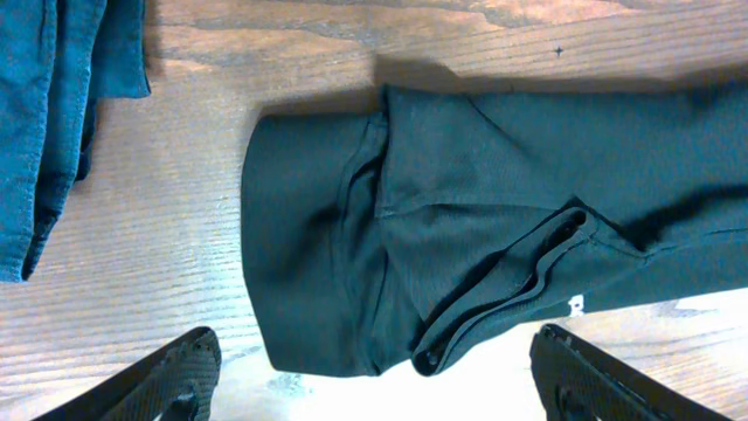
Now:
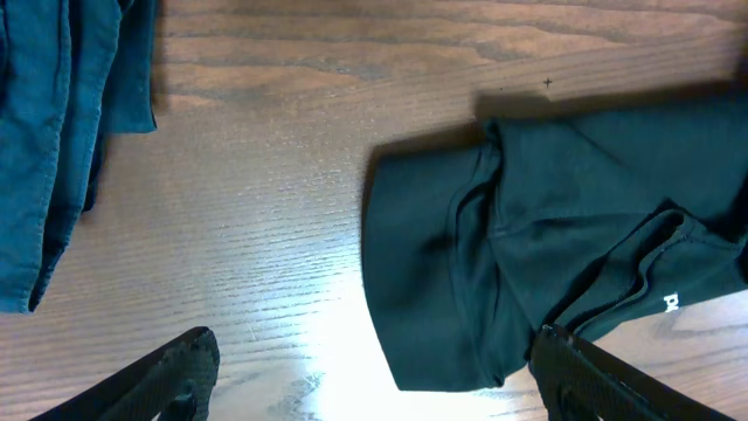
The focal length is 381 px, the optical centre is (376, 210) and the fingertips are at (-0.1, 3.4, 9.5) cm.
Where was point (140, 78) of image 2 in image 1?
[132, 39]
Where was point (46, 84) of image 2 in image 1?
[31, 40]
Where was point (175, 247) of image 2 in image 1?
[173, 218]
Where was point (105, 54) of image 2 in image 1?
[93, 9]
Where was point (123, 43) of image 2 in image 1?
[112, 1]
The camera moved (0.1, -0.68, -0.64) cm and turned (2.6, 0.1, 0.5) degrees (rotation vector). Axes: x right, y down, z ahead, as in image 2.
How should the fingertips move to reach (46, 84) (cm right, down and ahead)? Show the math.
In image 1: (31, 40)
Lens distortion: small
Without the rotation = (31, 40) rotated by (-2.6, -0.1, -0.5) degrees = (35, 63)
Parallax in y = 63 - 84 = -21 px
Pixels from centre = 63 - 210 = -147 px
Depth = (focal length * move down - pixels from centre * move ahead) / parallax = (381 * (-0.68) - (-147) * (-0.64)) / (-21) = (-259.08 - 94.08) / (-21) = -353.16 / (-21) = 16.8 cm
Right of the camera ~ -14.8 cm
Down from the camera ~ -5.6 cm
From the fingertips = (right, down, depth) - fingertips = (-14.8, -5.6, 16.8) - (-0.1, 3.4, 9.5) = (-14.7, -9.0, 7.3) cm
Would closing now pinch that exact spot? no
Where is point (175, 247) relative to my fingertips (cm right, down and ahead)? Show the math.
In image 1: (173, 218)
Lens distortion: small
Without the rotation = (173, 218) rotated by (-2.6, -0.1, -0.5) degrees = (172, 237)
Parallax in y = 237 - 247 = -10 px
Pixels from centre = 237 - 210 = 27 px
Depth = (focal length * move down - pixels from centre * move ahead) / parallax = (381 * (-0.68) - 27 * (-0.64)) / (-10) = (-259.08 - (-17.28)) / (-10) = -241.8 / (-10) = 24.2 cm
Right of the camera = (x - centre x) * depth / focal length = (175 - 376) * 24.2 / 381 = -12.8 cm
Down from the camera = (y - centre y) * depth / focal length = (247 - 210) * 24.2 / 381 = 2.4 cm
From the fingertips = (right, down, depth) - fingertips = (-12.8, 2.4, 24.2) - (-0.1, 3.4, 9.5) = (-12.7, -1.0, 14.7) cm
Would closing now pinch that exact spot? no
